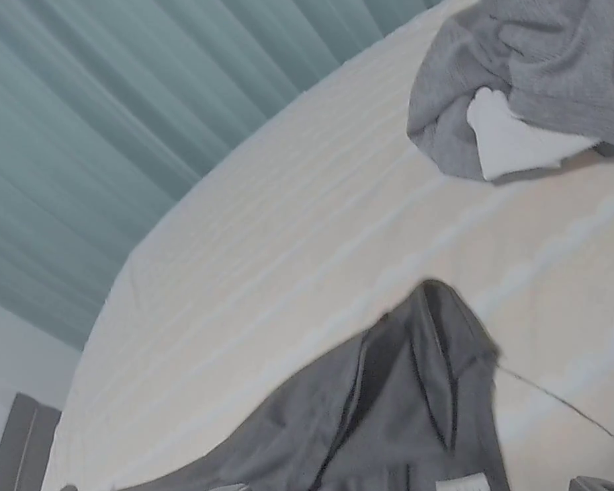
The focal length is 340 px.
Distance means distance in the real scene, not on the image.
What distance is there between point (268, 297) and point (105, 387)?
1.740 feet

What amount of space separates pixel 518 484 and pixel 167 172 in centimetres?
170.1

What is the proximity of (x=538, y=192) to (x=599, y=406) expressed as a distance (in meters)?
0.168

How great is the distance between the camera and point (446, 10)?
791mm

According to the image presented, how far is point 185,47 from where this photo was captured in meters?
1.291

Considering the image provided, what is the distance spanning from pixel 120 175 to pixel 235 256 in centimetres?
133.4

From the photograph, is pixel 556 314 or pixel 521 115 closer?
pixel 556 314

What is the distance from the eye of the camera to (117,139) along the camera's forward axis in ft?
4.863

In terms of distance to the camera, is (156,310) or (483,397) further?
(156,310)

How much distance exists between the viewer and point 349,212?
0.384 meters

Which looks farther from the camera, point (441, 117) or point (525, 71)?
point (441, 117)

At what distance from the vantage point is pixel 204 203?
961mm

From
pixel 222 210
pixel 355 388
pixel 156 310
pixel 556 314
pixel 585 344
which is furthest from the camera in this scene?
pixel 222 210

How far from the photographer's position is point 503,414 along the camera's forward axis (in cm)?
14.4

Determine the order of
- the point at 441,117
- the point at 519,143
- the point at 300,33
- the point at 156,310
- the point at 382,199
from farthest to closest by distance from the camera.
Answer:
the point at 300,33 > the point at 156,310 > the point at 382,199 > the point at 441,117 > the point at 519,143

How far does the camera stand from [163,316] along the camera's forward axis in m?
0.619

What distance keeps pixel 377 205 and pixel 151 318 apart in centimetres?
52.7

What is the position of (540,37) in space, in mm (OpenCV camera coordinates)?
(161, -167, 204)

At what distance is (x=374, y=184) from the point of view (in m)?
0.389

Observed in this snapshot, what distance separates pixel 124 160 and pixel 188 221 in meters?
0.826

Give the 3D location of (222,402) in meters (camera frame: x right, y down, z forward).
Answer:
(-0.091, 0.152, 0.325)

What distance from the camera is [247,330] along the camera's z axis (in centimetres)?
37.5

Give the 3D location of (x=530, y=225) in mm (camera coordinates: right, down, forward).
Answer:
(155, -20, 210)
